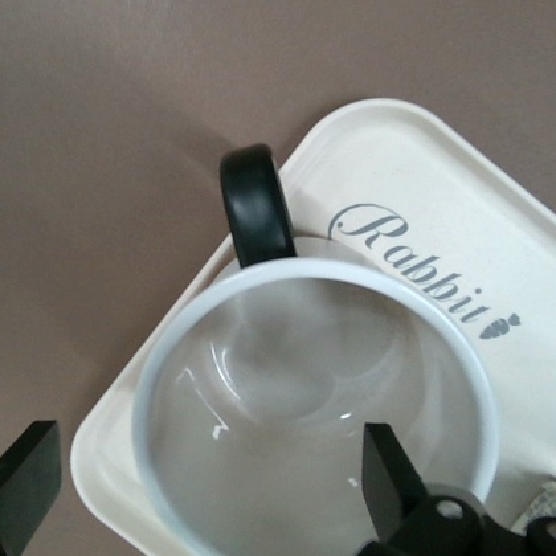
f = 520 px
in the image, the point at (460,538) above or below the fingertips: below
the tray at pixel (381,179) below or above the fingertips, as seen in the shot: above
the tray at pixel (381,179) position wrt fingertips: 65 mm to the right / 89 mm up / 47 mm forward
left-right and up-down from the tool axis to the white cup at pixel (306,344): 36 mm to the right / 21 mm up
